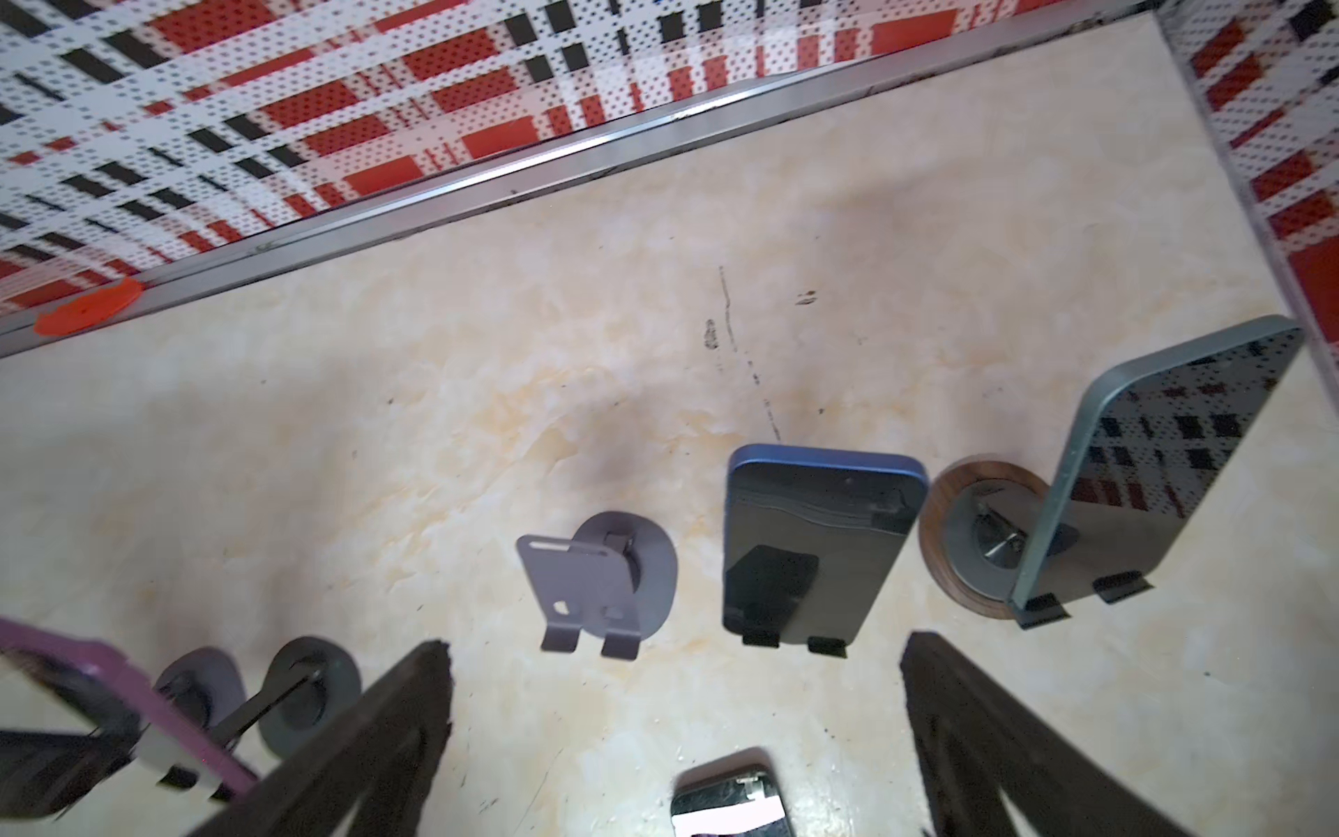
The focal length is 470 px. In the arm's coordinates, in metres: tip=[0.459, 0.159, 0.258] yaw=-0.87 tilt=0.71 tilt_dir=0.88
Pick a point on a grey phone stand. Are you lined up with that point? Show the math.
Grey phone stand: pixel (602, 577)
Spot straight below the gripper: (717, 587)
Error right in the image: about -0.061 m
Error up in the image: about 0.004 m
Image right, in the arm's axes = (cos(yaw), sin(yaw)) = (cos(-0.87), sin(-0.87)) = (0.645, -0.764)
Image up, in the arm's axes = (-sin(yaw), cos(yaw)) = (0.764, 0.645)
Move = error right * image right + error up * image up = -0.061 * (0.645, -0.764) + 0.004 * (0.764, 0.645) = (-0.036, 0.049) m
Target = tip + move = (0.459, 0.159) + (-0.036, 0.049) = (0.423, 0.208) m
Length of the move = sqrt((-0.036)^2 + 0.049^2) = 0.061 m
Lined up (within 0.02 m)? 0.061 >= 0.02, so no
